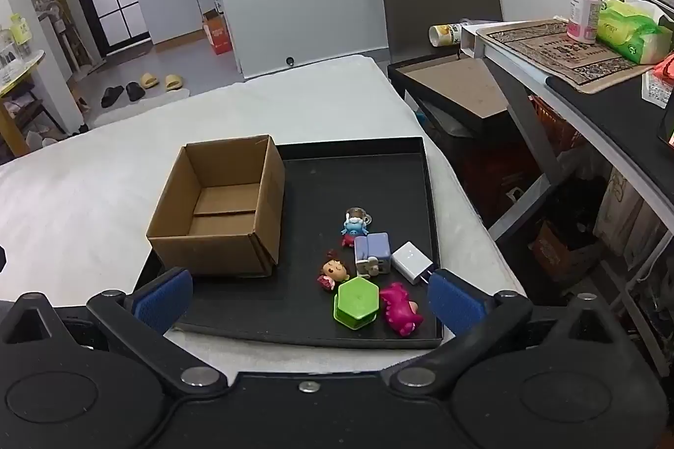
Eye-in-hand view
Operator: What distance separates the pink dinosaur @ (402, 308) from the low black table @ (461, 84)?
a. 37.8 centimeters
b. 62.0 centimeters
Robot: b
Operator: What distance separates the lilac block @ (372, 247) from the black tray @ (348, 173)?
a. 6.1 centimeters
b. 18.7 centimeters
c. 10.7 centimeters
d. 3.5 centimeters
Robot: b
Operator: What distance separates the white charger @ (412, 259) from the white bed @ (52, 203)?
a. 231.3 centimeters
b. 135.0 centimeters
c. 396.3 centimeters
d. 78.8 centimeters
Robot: d
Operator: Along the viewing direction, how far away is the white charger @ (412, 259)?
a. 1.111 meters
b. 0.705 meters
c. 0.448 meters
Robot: c
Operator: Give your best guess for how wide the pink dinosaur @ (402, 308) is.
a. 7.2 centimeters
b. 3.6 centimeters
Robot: b
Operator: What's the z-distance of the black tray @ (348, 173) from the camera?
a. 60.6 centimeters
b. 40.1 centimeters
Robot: a
